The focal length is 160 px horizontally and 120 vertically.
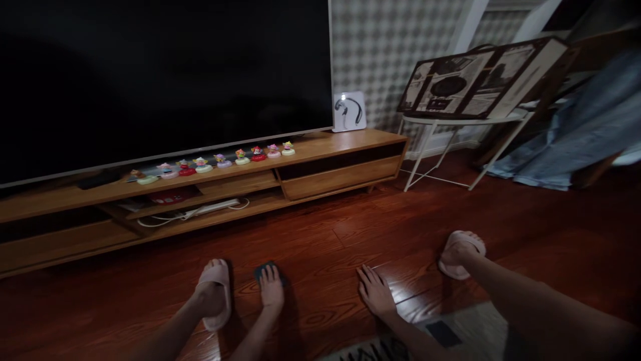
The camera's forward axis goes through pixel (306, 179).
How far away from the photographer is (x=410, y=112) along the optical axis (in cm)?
79.5

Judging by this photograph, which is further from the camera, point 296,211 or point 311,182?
point 296,211

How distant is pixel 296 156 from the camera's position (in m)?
0.634

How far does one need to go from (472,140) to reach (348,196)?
4.692ft

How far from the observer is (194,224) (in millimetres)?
690

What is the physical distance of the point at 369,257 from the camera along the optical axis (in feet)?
2.055

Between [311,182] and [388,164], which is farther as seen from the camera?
[388,164]

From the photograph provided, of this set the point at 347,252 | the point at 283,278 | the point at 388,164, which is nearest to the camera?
the point at 283,278

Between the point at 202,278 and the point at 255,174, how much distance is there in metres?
0.535

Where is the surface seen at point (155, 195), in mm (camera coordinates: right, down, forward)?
(-565, 79, 587)

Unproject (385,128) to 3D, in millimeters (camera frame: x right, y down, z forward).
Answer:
(545, -471, 1087)

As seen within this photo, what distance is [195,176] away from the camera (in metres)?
0.568

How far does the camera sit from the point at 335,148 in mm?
688

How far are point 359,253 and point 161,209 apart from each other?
2.730 feet

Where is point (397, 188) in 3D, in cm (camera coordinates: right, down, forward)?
(58.1, 8.0, 100.7)

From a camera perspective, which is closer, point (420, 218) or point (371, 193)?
point (420, 218)

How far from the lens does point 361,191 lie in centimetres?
97.6

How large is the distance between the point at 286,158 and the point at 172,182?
1.380 ft

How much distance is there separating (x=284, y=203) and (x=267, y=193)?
0.172 metres

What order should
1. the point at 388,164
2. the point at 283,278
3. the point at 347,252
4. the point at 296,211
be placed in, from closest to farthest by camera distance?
1. the point at 283,278
2. the point at 347,252
3. the point at 388,164
4. the point at 296,211

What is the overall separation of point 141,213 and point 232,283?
1.649ft

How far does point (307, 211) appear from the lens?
2.927 ft

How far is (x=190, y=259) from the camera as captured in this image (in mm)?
702
